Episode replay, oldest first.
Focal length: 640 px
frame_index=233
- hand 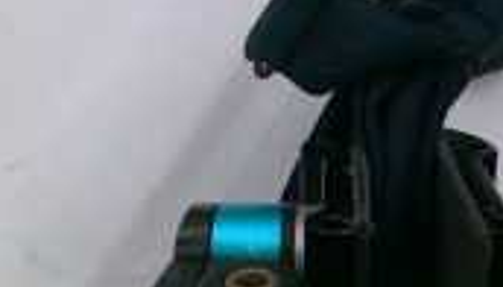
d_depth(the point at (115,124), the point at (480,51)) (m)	0.120
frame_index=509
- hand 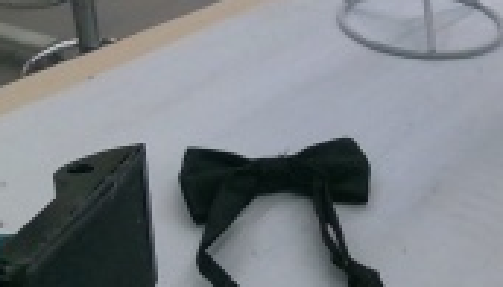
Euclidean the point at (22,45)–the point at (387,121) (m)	1.670
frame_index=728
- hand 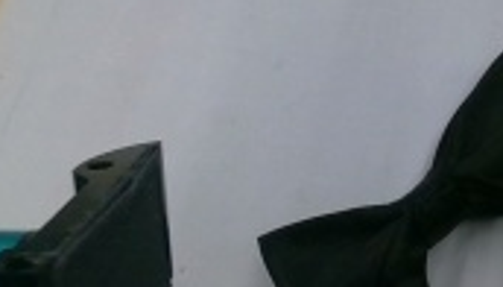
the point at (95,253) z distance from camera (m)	0.083
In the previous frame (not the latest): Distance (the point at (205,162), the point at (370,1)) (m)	0.285
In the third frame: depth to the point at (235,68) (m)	0.214
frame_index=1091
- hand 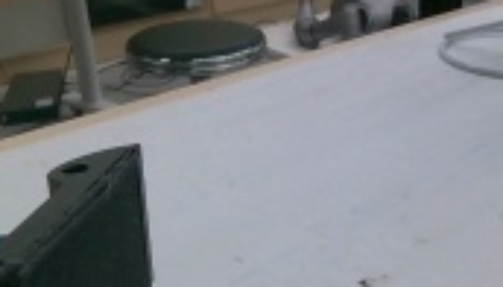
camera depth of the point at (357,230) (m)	0.295
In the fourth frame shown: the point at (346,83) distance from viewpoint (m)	0.480
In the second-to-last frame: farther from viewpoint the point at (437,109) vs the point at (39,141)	point at (39,141)
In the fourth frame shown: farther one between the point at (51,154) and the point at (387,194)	point at (51,154)
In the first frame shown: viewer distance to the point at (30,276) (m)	0.192
